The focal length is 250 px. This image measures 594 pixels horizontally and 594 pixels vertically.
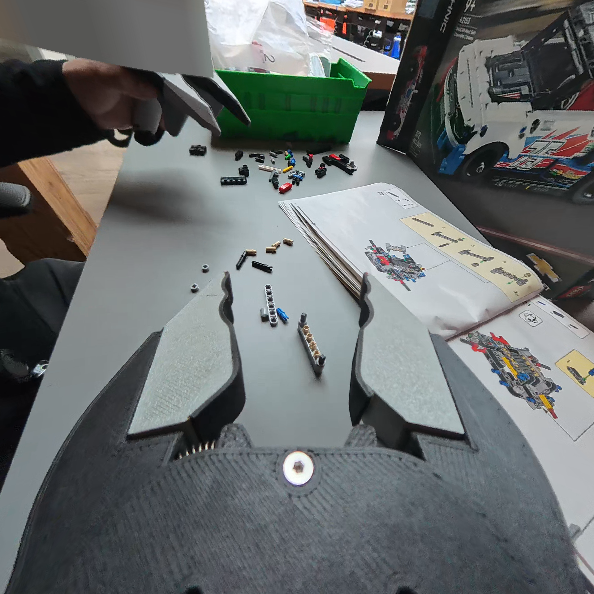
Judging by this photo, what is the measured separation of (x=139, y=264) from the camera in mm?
262

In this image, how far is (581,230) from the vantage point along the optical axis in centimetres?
24.2

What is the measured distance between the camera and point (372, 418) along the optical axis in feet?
0.228

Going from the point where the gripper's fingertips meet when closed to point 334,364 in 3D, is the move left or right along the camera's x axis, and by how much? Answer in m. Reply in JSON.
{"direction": "right", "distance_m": 0.032}

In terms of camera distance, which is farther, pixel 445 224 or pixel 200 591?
pixel 445 224

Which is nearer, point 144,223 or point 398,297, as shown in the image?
point 398,297

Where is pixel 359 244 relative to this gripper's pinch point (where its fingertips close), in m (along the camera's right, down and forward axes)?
(0.077, -0.050, 0.151)

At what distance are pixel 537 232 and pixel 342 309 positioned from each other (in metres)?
0.242

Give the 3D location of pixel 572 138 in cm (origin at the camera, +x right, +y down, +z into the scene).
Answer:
(27.2, -15.6, 24.6)

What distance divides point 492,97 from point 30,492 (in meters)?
0.580

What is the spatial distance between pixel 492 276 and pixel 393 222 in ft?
0.445

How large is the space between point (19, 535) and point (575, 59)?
1.836 feet

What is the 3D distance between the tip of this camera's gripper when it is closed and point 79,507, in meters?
0.125

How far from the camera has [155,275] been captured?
0.255 meters

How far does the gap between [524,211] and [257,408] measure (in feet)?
1.196

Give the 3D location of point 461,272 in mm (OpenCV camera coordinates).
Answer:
(182, -28, 275)

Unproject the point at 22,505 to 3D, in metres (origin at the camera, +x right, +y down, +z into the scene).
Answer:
(-0.155, 0.118, 0.140)

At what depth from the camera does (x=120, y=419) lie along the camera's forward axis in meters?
0.062

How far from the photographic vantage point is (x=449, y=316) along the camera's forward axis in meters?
0.229

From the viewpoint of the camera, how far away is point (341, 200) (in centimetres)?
37.1

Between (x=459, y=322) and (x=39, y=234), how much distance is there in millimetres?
1118

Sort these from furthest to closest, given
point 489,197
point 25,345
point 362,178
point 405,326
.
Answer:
point 362,178 > point 489,197 > point 25,345 > point 405,326

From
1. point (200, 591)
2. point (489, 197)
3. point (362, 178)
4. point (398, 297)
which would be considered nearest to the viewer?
point (200, 591)

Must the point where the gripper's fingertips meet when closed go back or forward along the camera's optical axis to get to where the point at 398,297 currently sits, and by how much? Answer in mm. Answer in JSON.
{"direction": "forward", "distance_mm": 84}

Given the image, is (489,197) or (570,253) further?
(489,197)

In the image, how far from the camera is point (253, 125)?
0.468m

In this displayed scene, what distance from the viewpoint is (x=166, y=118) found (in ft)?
0.936
